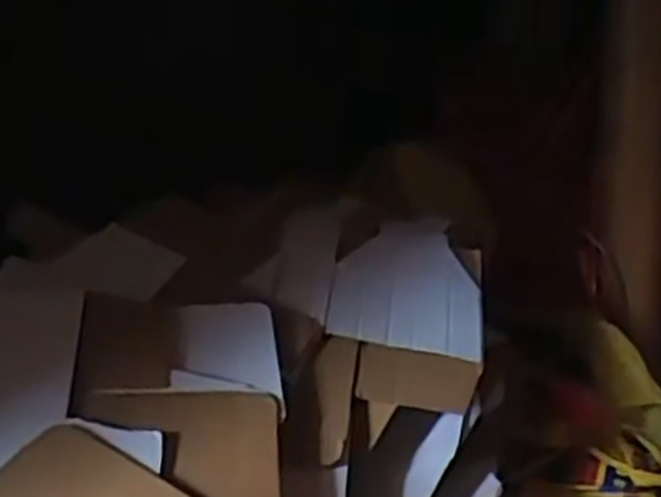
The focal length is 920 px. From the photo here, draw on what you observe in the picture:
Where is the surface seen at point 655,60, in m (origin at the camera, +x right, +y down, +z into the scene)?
(0.391, -0.224, 1.096)

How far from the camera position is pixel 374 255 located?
0.70 meters

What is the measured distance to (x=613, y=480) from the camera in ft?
2.47

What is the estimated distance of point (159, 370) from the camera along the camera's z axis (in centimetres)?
55.8

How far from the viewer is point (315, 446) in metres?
0.54

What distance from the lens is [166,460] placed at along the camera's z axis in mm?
502

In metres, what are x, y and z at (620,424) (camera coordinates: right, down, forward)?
(0.265, 0.160, 0.802)

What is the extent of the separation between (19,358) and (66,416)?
2.28 inches

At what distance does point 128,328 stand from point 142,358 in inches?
1.30

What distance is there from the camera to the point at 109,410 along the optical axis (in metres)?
0.53

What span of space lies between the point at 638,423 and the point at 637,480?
7.8cm

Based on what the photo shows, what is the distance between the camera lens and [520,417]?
0.75 meters

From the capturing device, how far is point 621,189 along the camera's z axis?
4.099ft

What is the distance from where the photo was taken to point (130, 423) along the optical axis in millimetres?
523

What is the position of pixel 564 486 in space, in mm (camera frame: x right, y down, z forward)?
(195, 198, 732)
